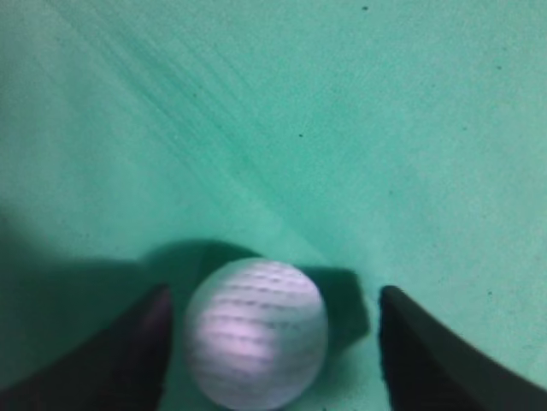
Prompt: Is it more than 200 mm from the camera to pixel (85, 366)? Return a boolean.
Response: false

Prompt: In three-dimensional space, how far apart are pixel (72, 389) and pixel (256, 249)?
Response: 7.1 cm

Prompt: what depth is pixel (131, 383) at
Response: 8.6 cm

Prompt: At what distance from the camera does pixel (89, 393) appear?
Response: 6.7 cm

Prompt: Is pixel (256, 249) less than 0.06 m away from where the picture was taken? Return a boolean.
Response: false

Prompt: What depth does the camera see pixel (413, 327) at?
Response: 9.1 cm

